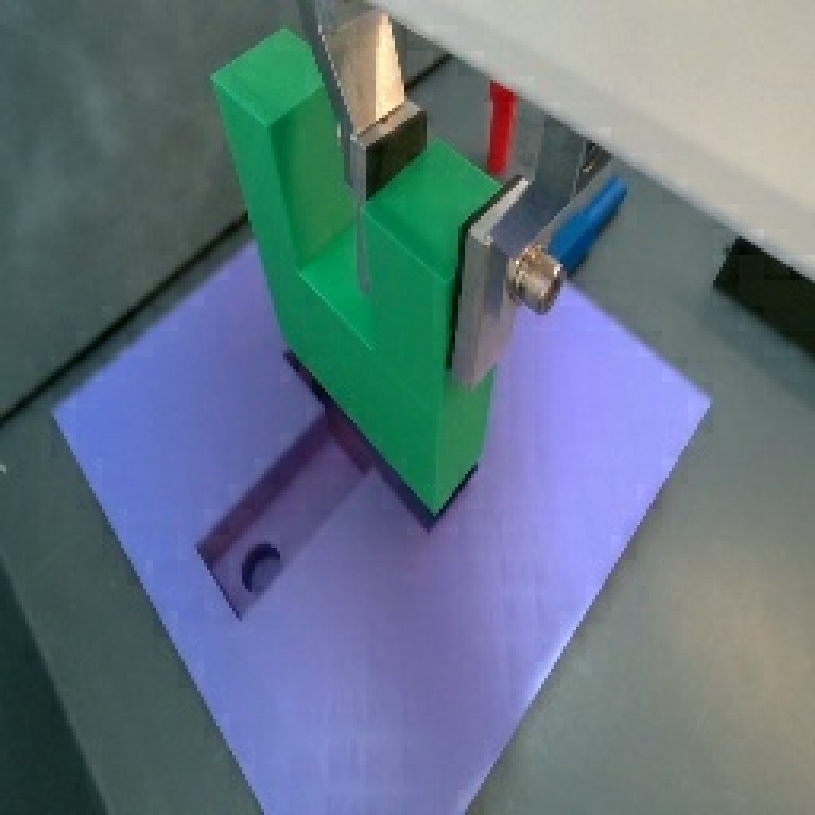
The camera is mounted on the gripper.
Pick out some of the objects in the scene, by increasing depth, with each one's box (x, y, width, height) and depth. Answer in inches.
- purple square board: [57, 245, 653, 570], 7.6 in
- blue plastic part: [548, 178, 79, 96], 12.9 in
- red plastic part: [487, 83, 29, 92], 13.9 in

